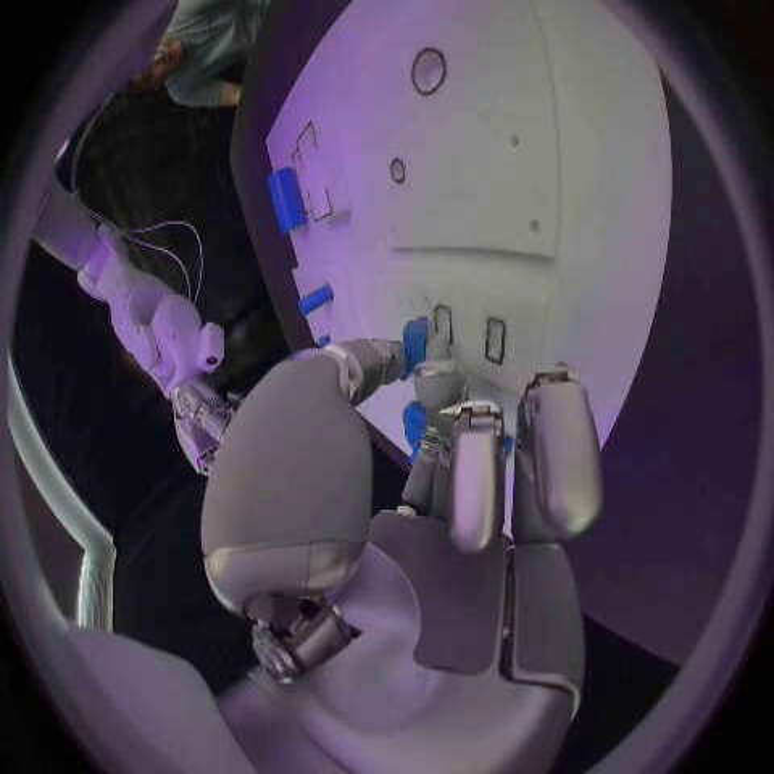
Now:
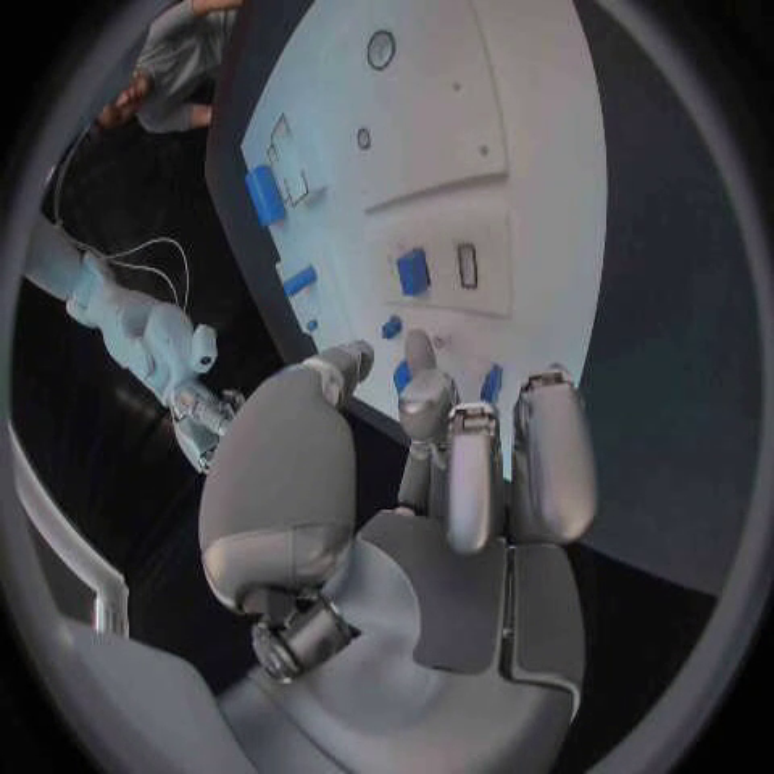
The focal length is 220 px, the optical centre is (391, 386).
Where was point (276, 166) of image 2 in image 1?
[301, 173]
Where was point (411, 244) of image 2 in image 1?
[438, 299]
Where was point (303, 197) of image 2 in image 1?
[326, 215]
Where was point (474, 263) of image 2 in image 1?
[503, 340]
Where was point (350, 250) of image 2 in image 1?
[372, 284]
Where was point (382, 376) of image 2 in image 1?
[391, 409]
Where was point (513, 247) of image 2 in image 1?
[547, 333]
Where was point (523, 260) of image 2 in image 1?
[554, 349]
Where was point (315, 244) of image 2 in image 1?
[335, 265]
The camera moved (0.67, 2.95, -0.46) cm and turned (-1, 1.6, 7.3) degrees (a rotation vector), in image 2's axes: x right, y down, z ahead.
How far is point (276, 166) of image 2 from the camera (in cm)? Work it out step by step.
Match in image 1: (301, 173)
Lens distortion: too large to triangulate
Depth: about 17.2 cm
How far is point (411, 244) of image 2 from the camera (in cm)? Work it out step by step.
Match in image 1: (438, 299)
Lens distortion: too large to triangulate
Depth: about 14.3 cm
